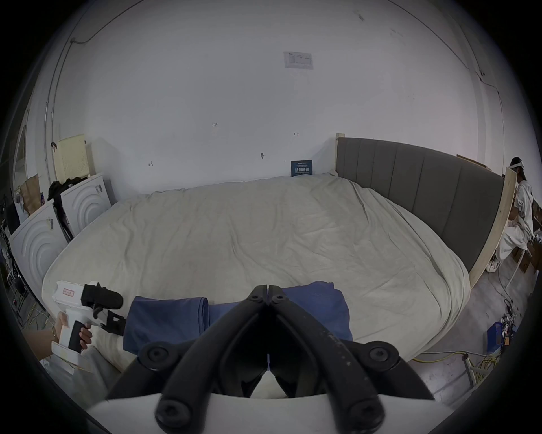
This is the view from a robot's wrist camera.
- I'd like the distance from the camera to the spot at (368, 227). Answer in meters.
- Close to 0.497 meters.
- Which sits further from the lens, the spot at (228, 279) or the spot at (288, 184)?
- The more distant is the spot at (288, 184).
- From the camera, how far is the spot at (258, 237)? Answer in meters.
- Looks like 0.508 meters.
- If I'm looking through this camera, how far away is the spot at (290, 181)? Answer in meters.
- It's about 1.051 meters away.
- How far away from the viewer does the spot at (275, 77) sit? Answer in meters.
- It's about 0.904 meters away.
- Estimate depth: the spot at (247, 314). Answer in meters.
- Roughly 0.072 meters.
